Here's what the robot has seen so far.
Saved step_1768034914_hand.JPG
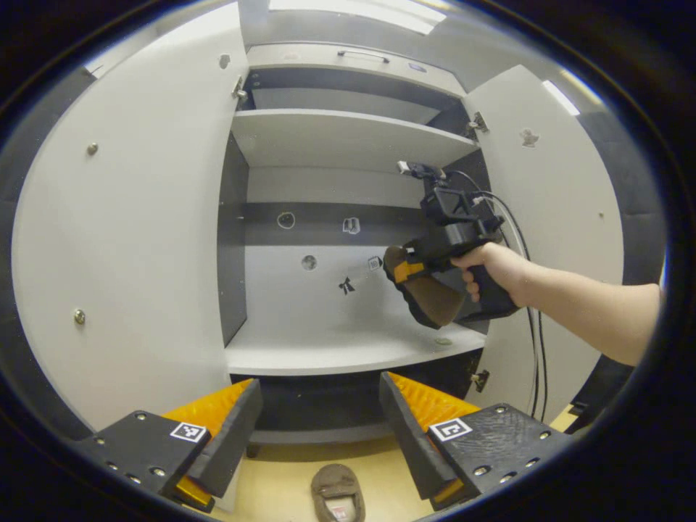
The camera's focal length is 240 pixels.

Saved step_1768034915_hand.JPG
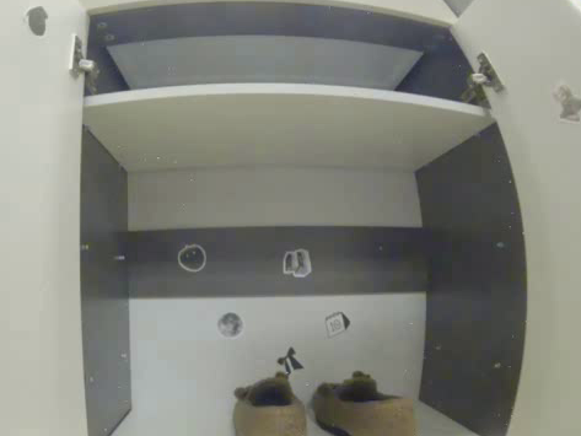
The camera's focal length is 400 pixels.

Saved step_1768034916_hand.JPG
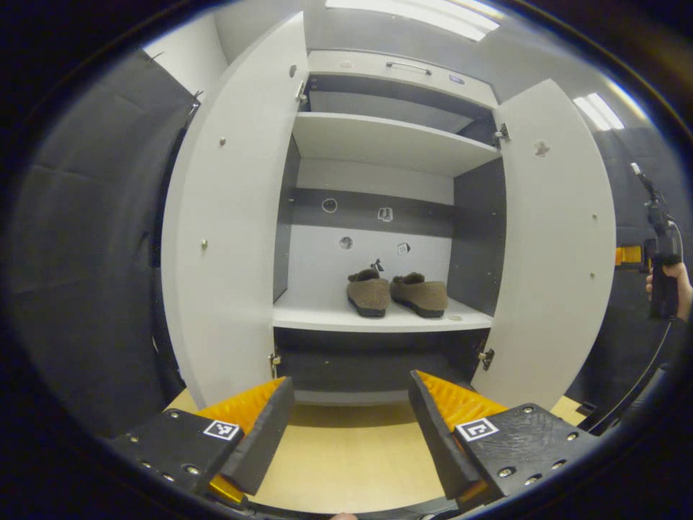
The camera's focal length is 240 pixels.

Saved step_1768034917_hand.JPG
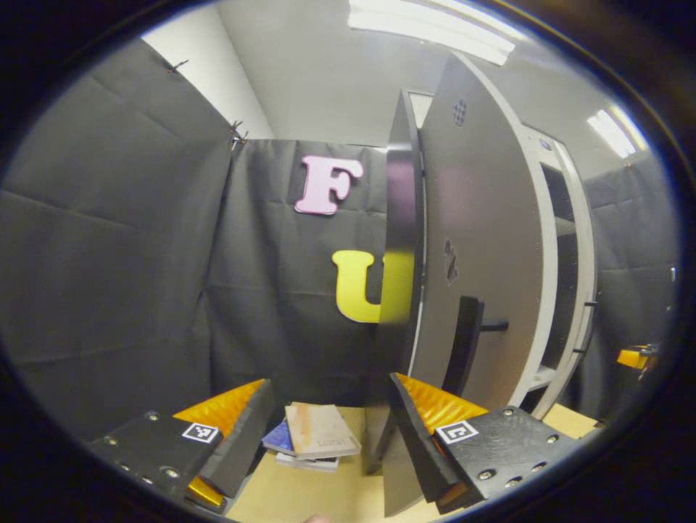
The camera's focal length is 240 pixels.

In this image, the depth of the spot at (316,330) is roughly 34.9 inches.
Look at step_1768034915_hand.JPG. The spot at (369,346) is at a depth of 23.5 inches.
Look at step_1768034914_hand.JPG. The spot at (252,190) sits 19.1 inches from the camera.
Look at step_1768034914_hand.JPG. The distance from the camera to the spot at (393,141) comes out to 14.3 inches.
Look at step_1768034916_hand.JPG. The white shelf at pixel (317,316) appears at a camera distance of 17.9 inches.
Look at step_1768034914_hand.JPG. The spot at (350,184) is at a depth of 20.6 inches.
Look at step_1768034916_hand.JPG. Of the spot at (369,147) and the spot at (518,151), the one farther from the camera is the spot at (369,147).
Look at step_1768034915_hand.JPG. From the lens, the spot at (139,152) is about 20.6 inches away.
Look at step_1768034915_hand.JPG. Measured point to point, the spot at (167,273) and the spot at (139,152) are 8.4 inches apart.
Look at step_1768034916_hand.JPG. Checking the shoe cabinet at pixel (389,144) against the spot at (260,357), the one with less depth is the spot at (260,357).
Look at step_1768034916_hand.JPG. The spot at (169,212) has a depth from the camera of 4.8 inches.
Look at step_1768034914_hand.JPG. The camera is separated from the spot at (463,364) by 16.0 inches.
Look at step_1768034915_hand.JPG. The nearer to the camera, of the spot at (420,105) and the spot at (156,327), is the spot at (420,105).
